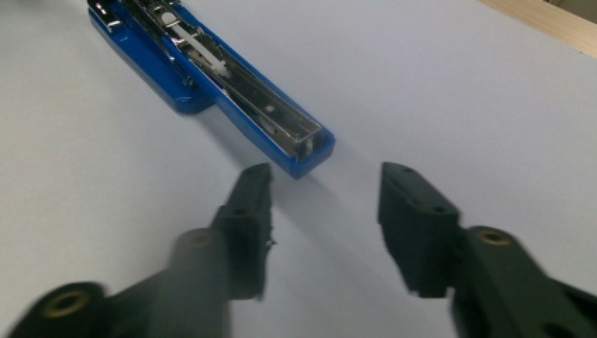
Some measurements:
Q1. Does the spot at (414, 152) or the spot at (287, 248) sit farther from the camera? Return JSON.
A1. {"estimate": "spot at (414, 152)"}

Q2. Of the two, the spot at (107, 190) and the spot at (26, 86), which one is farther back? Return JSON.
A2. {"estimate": "spot at (26, 86)"}

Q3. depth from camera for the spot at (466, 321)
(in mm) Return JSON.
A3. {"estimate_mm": 64}

